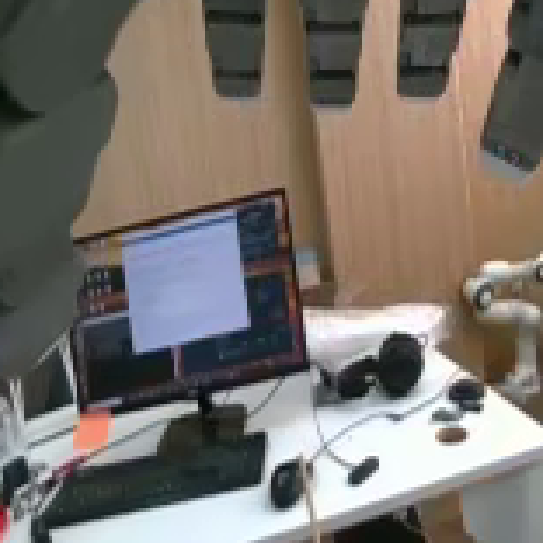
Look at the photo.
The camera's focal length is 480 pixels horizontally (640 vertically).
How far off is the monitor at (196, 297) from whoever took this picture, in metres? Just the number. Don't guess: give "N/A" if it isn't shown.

1.10

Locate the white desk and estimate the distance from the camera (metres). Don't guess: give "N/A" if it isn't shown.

(384, 471), 0.82 metres

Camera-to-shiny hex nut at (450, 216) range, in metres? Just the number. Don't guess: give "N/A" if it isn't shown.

N/A

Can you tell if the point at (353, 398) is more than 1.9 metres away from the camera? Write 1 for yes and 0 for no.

0

